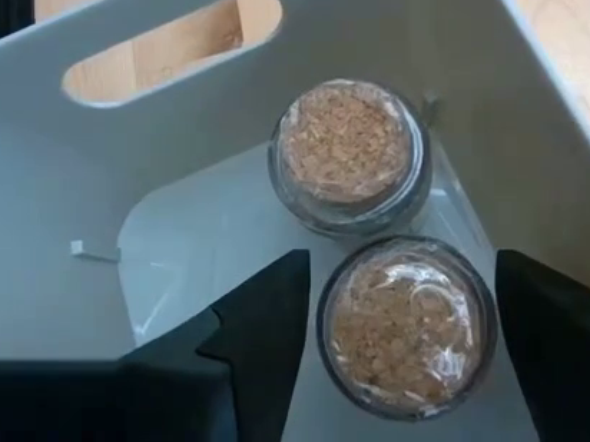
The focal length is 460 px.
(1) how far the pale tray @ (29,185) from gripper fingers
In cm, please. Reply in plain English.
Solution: From the end effector fingertips to the pale tray @ (29,185) it is 11.0 centimeters.
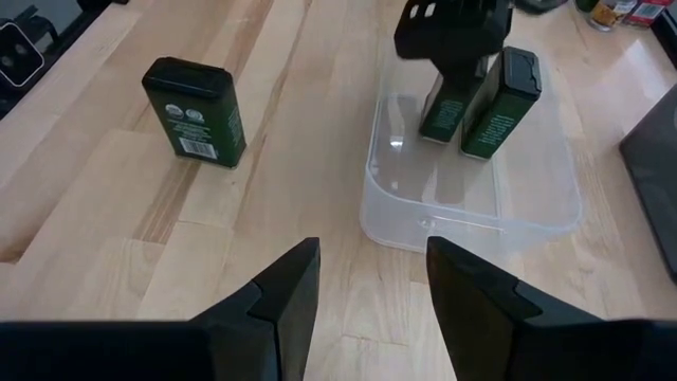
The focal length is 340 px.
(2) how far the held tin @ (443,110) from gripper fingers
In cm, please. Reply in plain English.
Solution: From the end effector fingertips to the held tin @ (443,110) it is 22.0 centimeters.
